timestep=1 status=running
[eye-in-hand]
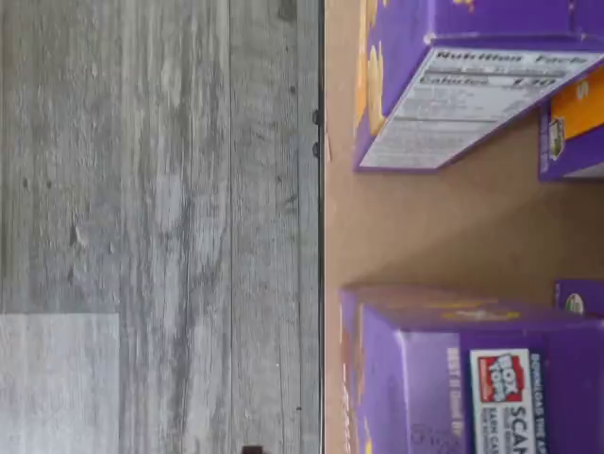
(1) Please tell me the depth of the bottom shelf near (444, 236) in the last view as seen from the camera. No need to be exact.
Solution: 13 inches
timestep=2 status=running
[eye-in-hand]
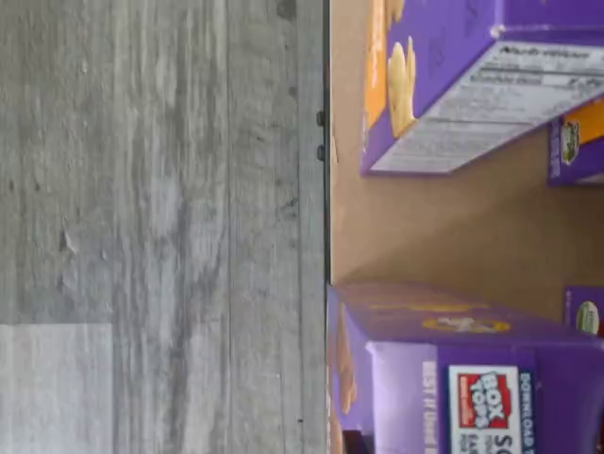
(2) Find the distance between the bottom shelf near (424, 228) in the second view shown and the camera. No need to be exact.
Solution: 13 inches
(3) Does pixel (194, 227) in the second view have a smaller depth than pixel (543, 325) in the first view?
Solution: No
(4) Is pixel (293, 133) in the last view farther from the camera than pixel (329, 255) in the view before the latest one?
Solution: Yes
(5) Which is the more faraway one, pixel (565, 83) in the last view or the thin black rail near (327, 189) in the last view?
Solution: The thin black rail near (327, 189) in the last view
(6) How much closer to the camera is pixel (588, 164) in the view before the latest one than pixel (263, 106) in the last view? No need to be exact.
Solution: 4 inches
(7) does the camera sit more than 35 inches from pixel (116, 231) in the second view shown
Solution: No
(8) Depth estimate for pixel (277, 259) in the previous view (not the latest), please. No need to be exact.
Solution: 16 inches
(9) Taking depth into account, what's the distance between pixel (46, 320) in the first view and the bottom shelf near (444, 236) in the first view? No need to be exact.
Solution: 11 inches
